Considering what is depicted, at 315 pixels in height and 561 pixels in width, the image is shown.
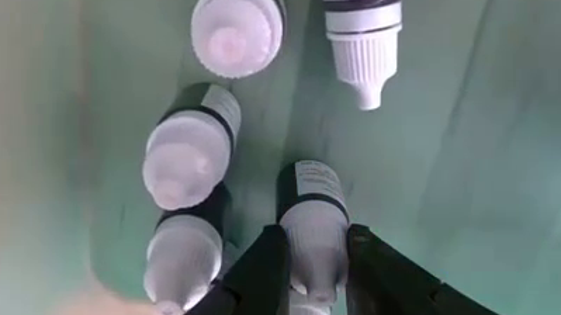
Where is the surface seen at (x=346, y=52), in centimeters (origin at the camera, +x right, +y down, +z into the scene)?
(1.5, -2.4, 10.5)

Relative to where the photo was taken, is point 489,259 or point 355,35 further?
point 489,259

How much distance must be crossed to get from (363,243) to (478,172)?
0.061 m

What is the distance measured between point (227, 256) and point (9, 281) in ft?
0.254

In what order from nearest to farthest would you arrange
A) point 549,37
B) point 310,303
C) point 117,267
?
point 310,303 < point 549,37 < point 117,267

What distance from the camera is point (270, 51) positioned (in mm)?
86

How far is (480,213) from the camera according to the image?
5.52 inches

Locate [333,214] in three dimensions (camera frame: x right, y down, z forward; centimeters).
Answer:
(1.2, 1.3, 10.4)

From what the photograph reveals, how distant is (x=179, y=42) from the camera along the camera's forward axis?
119 mm

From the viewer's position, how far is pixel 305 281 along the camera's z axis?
0.096 meters

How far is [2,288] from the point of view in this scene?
15.0cm

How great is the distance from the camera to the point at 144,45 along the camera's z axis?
11.9cm

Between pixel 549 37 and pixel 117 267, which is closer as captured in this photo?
pixel 549 37

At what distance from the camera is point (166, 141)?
0.296ft

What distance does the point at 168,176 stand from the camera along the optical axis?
0.291ft

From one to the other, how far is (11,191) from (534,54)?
0.154 metres

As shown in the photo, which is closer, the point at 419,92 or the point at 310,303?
the point at 310,303

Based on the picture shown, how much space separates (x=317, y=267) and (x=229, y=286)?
0.091 feet

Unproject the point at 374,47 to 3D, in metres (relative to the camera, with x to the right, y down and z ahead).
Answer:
(0.021, -0.025, 0.103)

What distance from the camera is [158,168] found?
89mm

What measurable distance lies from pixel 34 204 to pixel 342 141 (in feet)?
0.312

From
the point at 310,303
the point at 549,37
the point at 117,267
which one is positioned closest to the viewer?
the point at 310,303
